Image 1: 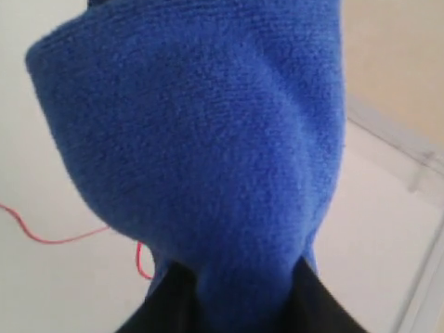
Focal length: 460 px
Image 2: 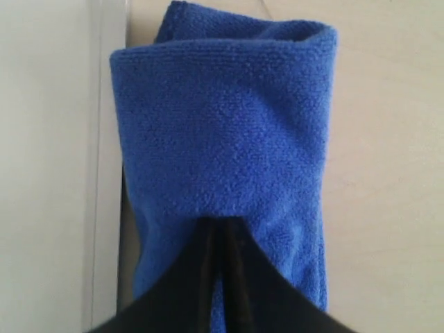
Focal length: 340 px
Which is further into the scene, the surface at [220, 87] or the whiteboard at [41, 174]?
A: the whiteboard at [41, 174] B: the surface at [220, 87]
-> A
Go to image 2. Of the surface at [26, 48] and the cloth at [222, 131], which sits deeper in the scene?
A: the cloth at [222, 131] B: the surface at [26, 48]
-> B
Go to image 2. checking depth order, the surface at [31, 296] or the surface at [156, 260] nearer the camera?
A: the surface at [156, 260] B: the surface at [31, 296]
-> A
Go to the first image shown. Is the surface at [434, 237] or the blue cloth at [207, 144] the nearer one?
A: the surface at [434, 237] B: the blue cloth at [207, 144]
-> B
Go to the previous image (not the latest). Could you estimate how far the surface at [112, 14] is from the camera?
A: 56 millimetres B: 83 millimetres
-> B
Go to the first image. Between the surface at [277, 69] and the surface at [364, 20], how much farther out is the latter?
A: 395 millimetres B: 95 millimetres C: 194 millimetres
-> C
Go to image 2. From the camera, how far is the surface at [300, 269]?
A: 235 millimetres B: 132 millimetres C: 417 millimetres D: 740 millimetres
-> B
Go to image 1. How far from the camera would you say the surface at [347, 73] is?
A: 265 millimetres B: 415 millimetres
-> A
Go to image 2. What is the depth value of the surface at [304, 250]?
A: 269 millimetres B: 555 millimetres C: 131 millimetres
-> C
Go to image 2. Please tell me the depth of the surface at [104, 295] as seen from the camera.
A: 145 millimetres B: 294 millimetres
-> A
